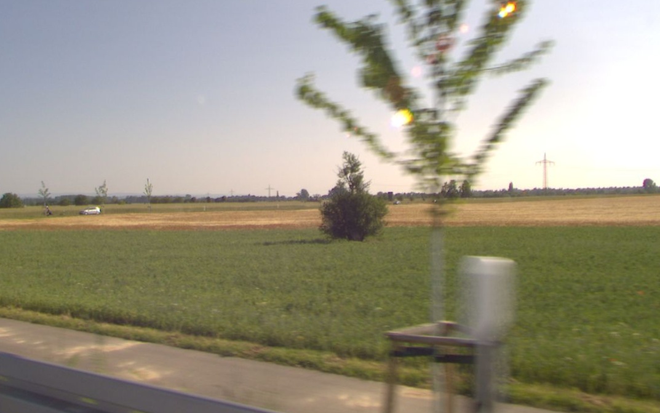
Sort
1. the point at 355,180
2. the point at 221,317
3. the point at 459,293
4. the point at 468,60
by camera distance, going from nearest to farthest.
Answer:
the point at 468,60 < the point at 221,317 < the point at 459,293 < the point at 355,180

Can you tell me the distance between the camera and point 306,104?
200 inches

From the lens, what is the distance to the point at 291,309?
59.7 ft

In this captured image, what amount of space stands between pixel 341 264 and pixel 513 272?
28.1 feet

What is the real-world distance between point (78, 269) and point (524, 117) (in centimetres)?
2687

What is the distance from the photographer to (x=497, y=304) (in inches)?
711

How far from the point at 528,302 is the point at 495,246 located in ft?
59.5

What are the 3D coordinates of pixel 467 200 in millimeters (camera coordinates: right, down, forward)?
(1007, -39, 4621)

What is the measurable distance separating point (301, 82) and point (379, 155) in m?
0.91

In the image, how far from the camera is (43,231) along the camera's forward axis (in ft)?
173

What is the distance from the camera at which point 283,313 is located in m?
17.3

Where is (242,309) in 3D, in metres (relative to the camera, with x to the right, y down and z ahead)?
(-2.56, 2.90, 17.48)

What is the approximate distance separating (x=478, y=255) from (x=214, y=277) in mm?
13254

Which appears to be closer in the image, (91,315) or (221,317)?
(221,317)

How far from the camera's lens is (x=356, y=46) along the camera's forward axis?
4.56 metres

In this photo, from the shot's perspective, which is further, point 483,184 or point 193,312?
point 193,312

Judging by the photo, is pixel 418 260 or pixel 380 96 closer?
pixel 380 96

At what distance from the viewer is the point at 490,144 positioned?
476 centimetres

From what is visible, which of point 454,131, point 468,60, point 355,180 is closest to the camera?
point 468,60

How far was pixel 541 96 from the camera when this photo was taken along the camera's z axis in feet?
16.2

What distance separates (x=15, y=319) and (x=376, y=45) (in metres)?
17.2

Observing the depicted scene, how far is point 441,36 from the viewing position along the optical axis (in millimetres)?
4626

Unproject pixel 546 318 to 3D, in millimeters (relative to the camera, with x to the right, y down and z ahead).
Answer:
(5477, 2741, 16134)
